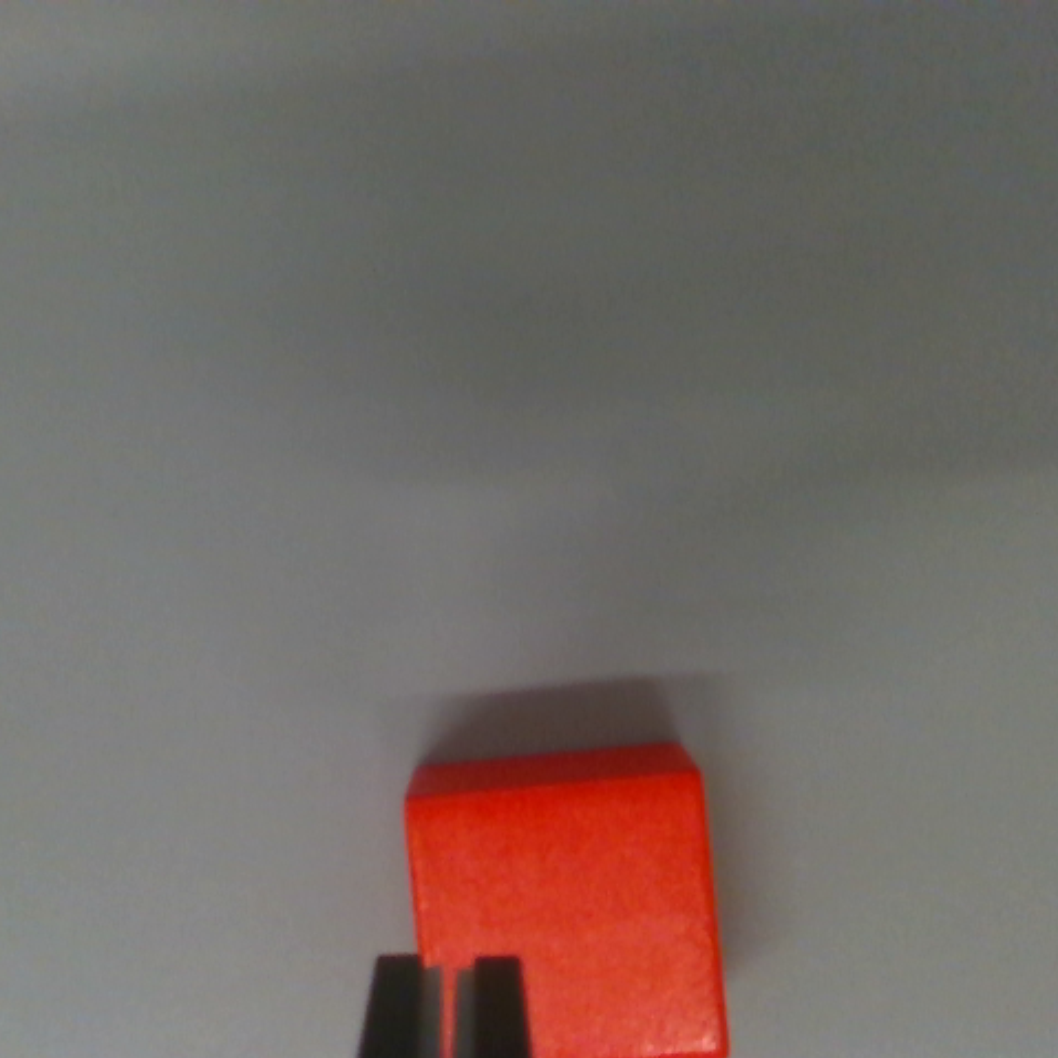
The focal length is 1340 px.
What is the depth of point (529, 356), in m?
0.215
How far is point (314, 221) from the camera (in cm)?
21.5
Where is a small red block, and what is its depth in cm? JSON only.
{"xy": [564, 862], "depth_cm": 20.1}
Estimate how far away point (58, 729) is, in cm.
22.1
